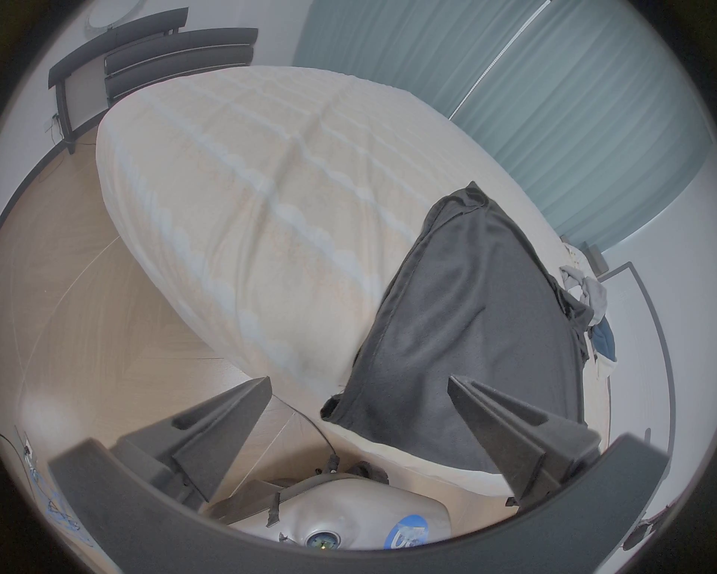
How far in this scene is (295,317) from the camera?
0.351 ft

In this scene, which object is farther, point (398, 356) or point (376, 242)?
point (376, 242)

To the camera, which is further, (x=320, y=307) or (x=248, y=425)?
(x=320, y=307)

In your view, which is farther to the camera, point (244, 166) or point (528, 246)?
point (528, 246)

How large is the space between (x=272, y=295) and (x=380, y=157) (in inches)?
8.75

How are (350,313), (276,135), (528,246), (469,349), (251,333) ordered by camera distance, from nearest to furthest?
1. (251,333)
2. (350,313)
3. (469,349)
4. (276,135)
5. (528,246)

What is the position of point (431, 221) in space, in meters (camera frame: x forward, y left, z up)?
(0.193, -0.080, 0.069)

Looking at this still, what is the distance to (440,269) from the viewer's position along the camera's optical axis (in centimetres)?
16.4

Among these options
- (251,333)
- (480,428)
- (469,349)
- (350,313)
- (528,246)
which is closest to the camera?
(480,428)

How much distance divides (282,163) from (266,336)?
14.6cm

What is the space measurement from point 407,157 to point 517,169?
1489 mm

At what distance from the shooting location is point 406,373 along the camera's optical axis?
113mm

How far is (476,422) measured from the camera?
6.2cm

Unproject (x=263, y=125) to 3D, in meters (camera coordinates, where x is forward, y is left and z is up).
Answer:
(0.163, 0.104, 0.179)

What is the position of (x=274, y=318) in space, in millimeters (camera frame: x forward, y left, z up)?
(103, 47, -18)

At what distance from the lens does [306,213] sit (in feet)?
0.450

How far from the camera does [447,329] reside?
13.9 cm

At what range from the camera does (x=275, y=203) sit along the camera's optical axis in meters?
0.130

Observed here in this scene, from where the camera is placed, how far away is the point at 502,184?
1.779 ft

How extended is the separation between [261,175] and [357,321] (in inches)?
5.37

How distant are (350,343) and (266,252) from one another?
3.00 inches

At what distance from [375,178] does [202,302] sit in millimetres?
196

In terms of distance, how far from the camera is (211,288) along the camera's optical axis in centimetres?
9.7
